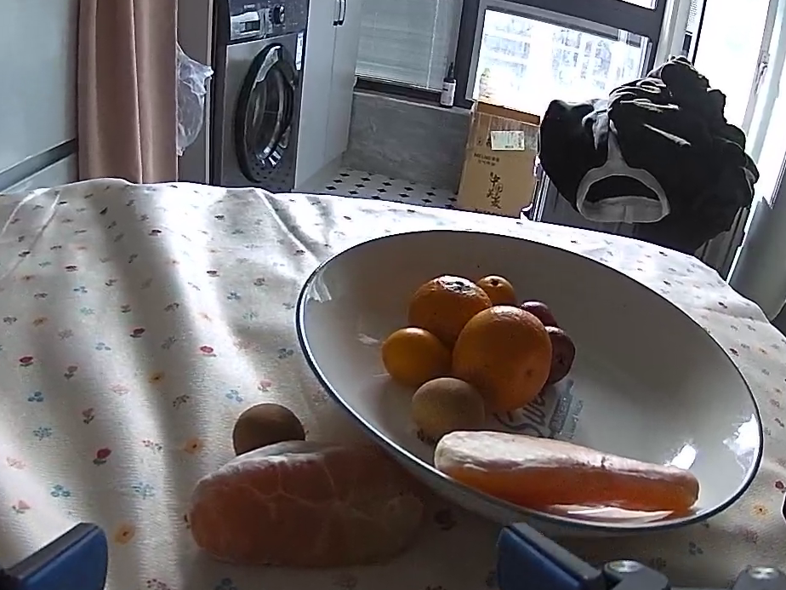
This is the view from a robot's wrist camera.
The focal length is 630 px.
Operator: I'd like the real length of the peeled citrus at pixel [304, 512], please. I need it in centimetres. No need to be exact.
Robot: approximately 8 centimetres
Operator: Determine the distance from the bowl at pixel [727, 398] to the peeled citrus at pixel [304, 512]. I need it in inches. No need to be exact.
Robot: approximately 8 inches
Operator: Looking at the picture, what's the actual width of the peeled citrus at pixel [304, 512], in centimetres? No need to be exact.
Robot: approximately 4 centimetres
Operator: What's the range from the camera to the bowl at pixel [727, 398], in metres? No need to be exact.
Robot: approximately 0.24 metres
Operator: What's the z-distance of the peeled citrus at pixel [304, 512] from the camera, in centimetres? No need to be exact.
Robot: approximately 19 centimetres
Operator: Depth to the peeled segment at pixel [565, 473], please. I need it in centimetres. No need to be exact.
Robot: approximately 18 centimetres
